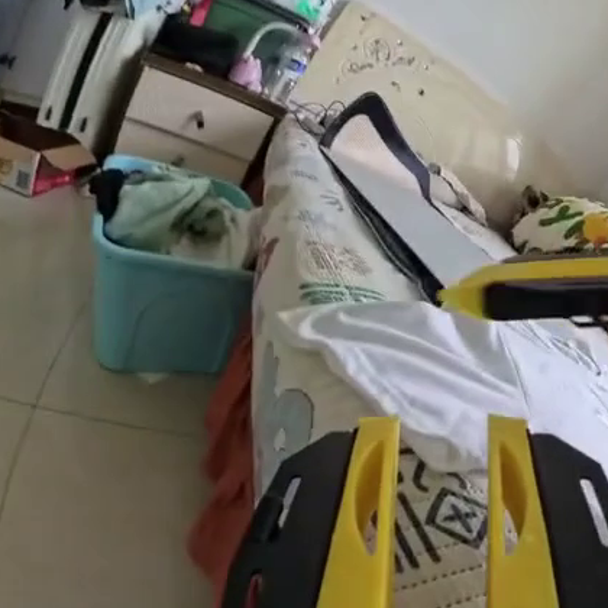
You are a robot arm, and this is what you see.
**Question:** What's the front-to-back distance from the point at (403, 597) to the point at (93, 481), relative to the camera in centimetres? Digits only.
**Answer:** 44.1

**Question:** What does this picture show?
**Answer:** A black and yellow gripper is held over a bed with a white cloth on it, next to a blue tub of clothes on a tiled floor.

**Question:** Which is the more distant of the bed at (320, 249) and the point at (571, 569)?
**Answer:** bed at (320, 249)

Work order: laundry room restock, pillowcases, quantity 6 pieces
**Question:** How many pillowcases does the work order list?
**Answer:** 6 pieces

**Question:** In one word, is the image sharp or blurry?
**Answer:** Blurry

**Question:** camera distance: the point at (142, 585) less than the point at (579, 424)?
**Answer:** no

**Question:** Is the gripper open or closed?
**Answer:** It is open.

